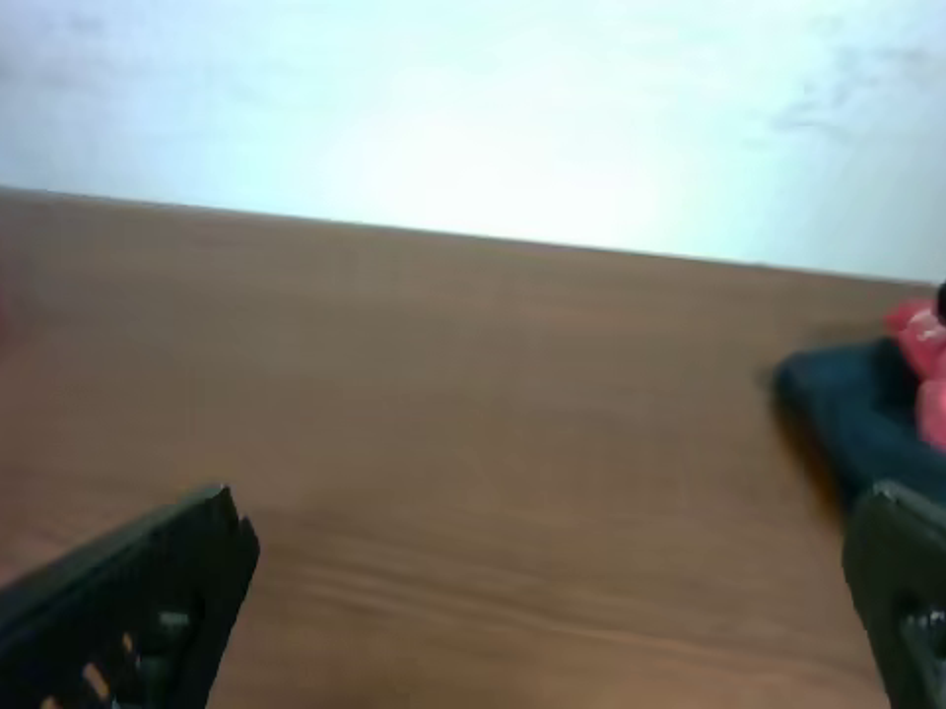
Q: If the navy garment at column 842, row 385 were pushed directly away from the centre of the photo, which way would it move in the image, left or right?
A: right
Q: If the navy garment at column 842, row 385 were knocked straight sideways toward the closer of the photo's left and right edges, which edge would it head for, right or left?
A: right
